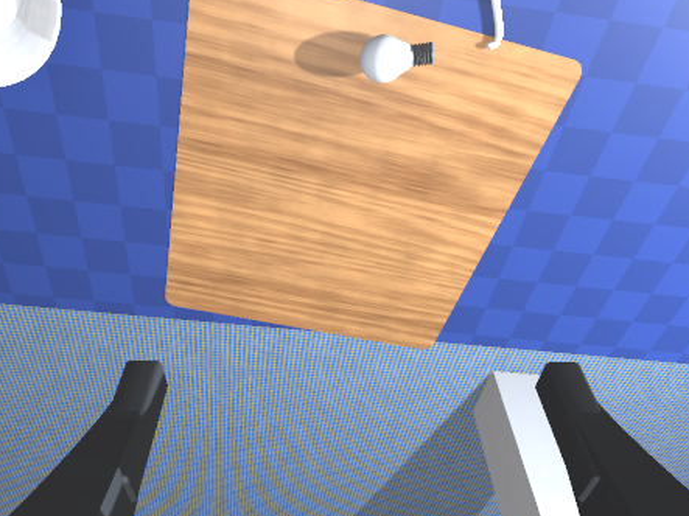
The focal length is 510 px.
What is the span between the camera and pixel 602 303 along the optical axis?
57.6 centimetres

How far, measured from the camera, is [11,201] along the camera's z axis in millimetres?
473

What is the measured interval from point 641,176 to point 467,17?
0.227 meters

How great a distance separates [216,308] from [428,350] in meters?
1.488

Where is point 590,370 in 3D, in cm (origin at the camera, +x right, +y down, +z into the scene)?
(96.0, 44.1, 204.5)

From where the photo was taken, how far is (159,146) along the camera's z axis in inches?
17.51

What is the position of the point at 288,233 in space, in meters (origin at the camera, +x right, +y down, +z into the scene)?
(-0.056, -0.024, 0.505)

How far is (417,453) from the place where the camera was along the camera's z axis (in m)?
2.375

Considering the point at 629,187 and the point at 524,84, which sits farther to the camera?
the point at 629,187

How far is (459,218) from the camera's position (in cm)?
50.0

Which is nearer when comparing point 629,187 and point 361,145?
point 361,145

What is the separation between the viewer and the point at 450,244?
1.704 feet

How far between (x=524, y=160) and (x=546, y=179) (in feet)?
0.103

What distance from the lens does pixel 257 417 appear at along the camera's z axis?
2.181 meters

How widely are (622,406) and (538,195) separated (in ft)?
6.826

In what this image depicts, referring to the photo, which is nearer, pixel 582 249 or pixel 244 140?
pixel 244 140

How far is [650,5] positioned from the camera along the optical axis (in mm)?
389
